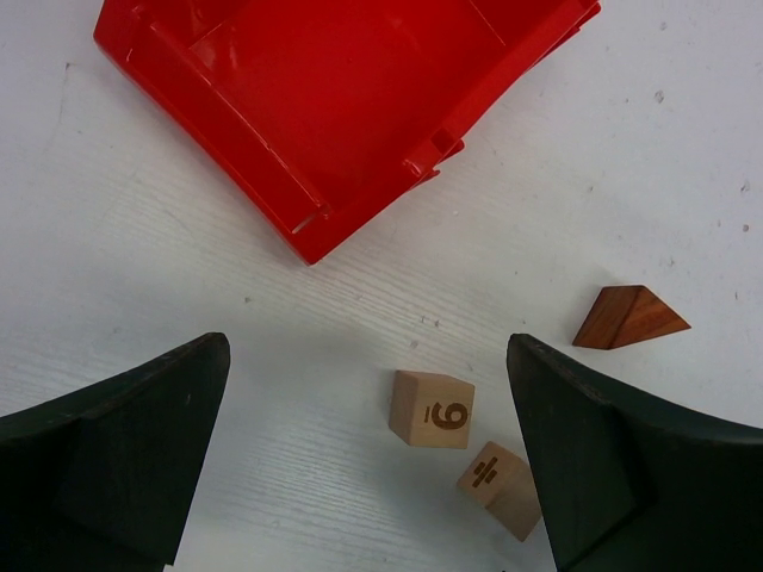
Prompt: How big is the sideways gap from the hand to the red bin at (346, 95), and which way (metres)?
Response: left: 0.012 metres

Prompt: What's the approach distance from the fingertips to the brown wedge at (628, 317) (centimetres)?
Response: 7.0 centimetres

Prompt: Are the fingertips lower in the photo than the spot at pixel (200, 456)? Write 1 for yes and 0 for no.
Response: 0

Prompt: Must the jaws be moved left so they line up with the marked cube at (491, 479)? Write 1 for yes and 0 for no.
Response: 0

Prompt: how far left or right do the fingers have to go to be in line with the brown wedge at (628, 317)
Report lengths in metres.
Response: right: 0.135 metres

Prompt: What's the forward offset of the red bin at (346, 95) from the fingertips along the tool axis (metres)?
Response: 0.142 metres

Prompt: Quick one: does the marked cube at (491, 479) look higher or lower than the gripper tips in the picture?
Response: lower

